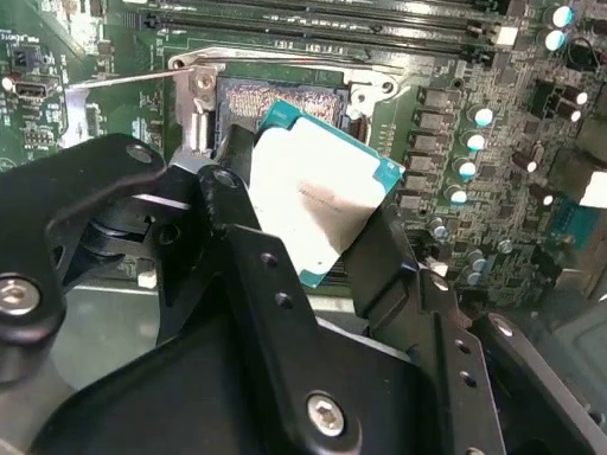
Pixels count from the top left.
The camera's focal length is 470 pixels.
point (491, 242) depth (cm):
26.2
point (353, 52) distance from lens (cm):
20.7
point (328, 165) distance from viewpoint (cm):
14.0
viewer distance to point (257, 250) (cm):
8.8
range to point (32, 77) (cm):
19.5
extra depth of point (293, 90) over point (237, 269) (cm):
13.0
